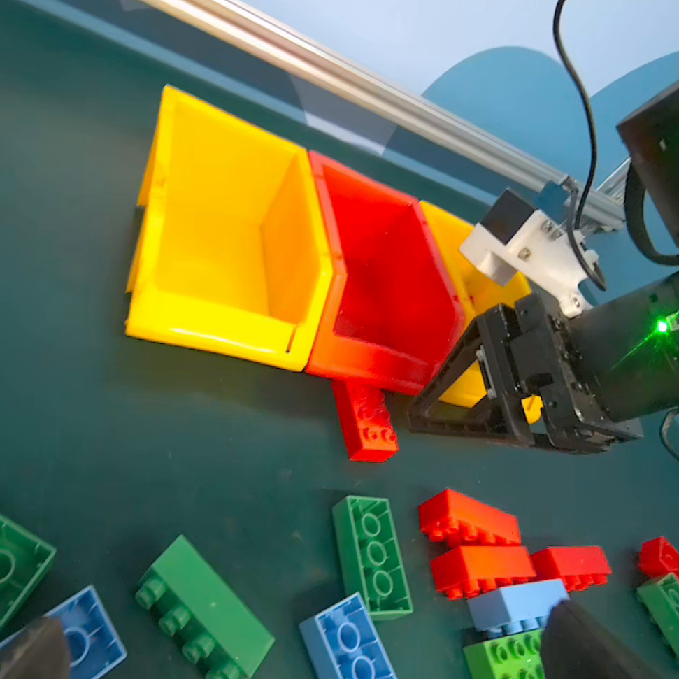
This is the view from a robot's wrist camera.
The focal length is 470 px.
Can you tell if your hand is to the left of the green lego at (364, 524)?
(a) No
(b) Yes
(b) Yes
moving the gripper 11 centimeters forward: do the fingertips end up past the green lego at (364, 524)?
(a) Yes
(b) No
(b) No
